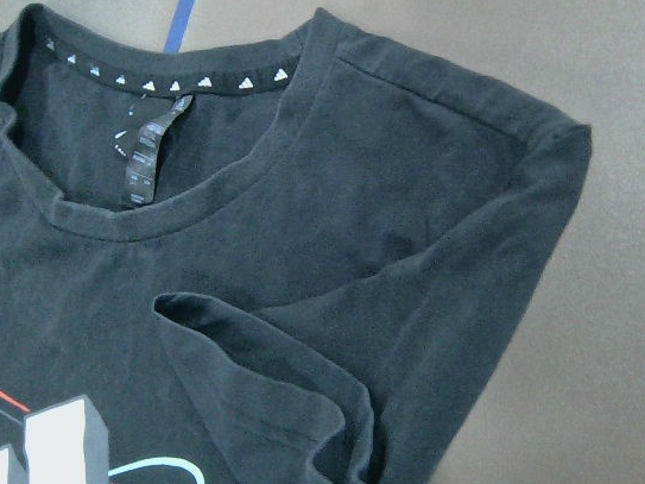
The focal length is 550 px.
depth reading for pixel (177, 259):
25.8 cm
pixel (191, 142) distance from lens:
27.0 cm
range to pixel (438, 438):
20.0 cm
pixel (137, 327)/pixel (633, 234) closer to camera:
Pixel (633, 234)
